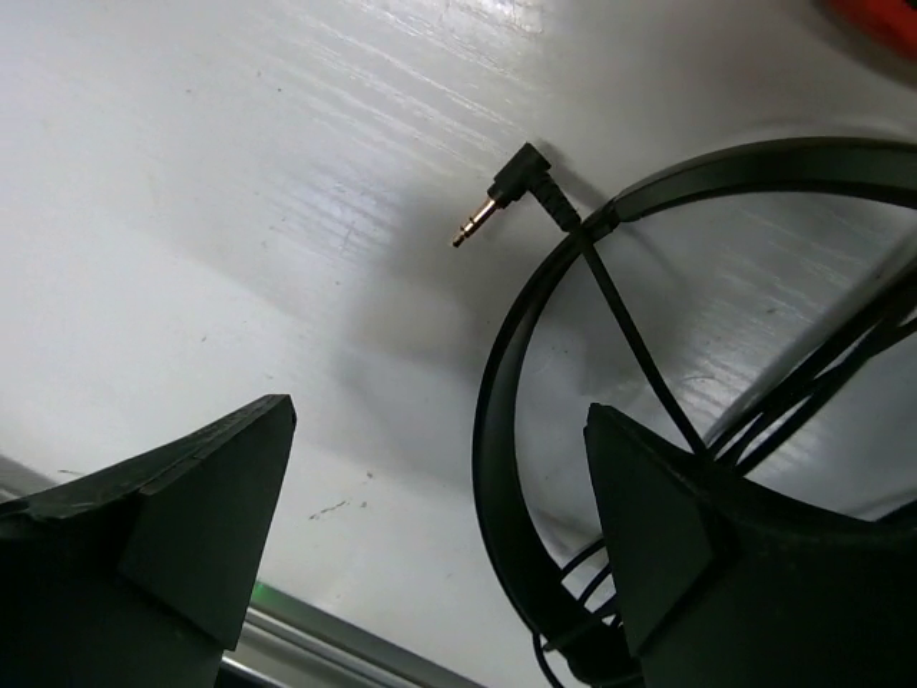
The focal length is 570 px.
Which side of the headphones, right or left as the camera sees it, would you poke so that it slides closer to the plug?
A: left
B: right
B: right
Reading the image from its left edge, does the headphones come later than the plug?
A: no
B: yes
B: yes
